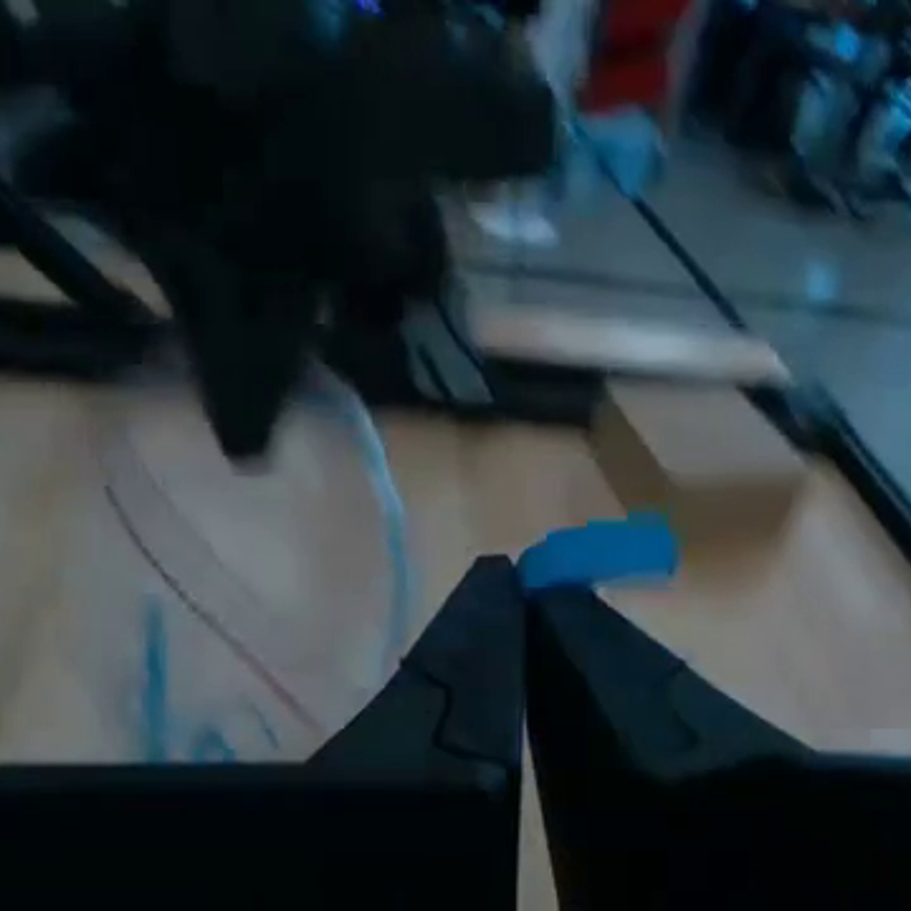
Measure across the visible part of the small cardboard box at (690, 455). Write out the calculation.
Real size ≈ 13.9 cm
Edge pixels: (605, 398), (786, 519)
Apparent size = √((786 - 605)² + (519 - 398)²) = 218 px
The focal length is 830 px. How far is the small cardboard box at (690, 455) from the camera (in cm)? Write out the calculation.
Distance from the camera = focal length × real size / apparent size = 830 × 13.9 / 218 = 52.9 cm
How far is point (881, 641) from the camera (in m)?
0.477
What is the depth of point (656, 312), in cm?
285.1
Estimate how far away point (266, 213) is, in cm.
21.1
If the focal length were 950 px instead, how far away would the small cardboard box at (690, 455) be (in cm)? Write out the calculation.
Distance from the camera = focal length × real size / apparent size = 950 × 13.9 / 218 = 60.6 cm
